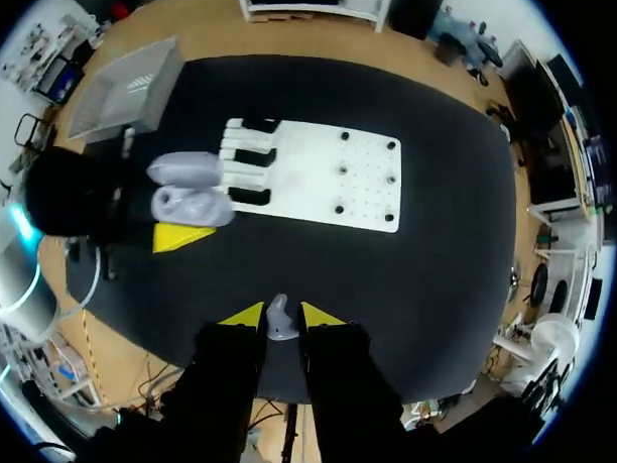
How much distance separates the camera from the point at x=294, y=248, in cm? 31.7 cm
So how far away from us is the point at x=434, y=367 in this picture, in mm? 318 mm
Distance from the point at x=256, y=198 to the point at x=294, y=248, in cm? 9.3 cm
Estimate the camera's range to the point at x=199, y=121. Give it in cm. 31.8 cm
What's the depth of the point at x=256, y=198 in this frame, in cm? 28.6 cm
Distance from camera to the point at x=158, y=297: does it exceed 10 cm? yes
